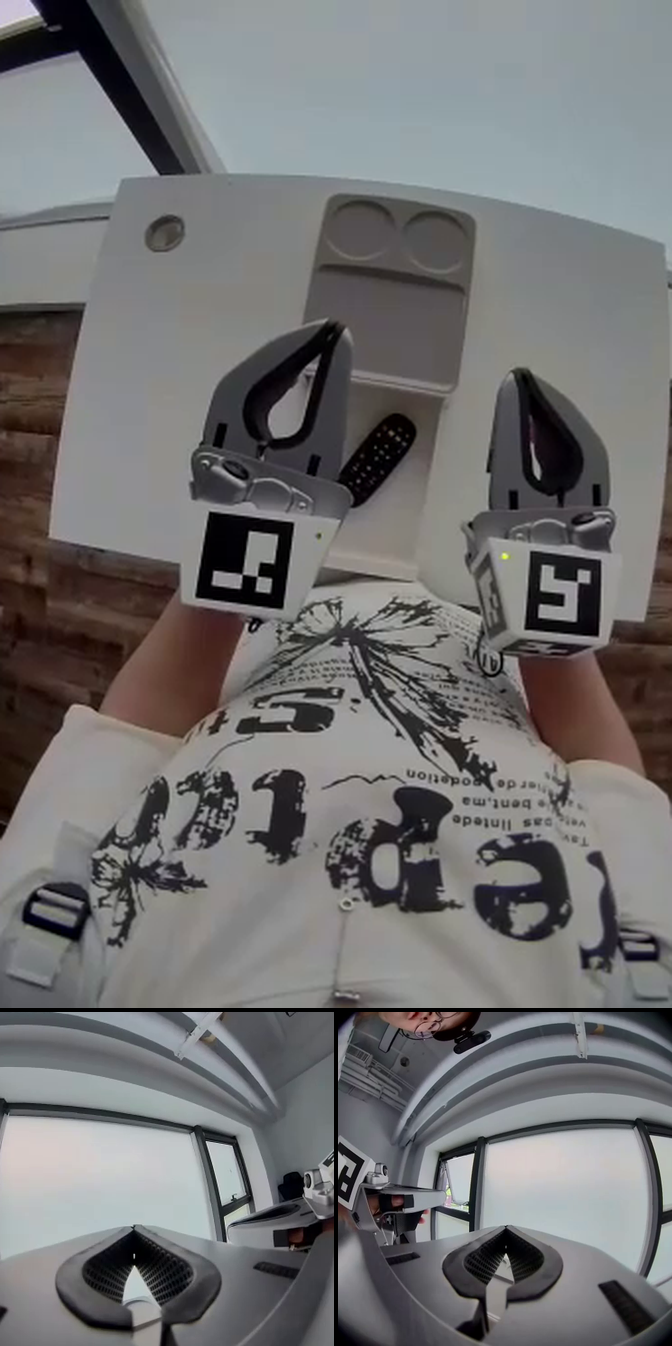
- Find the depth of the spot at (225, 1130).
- approximately 1.63 m
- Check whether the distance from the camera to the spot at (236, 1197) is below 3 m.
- yes
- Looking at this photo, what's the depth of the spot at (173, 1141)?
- approximately 1.23 m
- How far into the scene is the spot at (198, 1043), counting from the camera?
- approximately 0.66 m
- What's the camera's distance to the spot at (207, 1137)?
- approximately 1.46 m
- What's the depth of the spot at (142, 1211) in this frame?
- approximately 0.90 m
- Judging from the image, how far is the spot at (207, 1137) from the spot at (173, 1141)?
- approximately 0.46 m
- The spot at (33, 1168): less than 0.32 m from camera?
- no
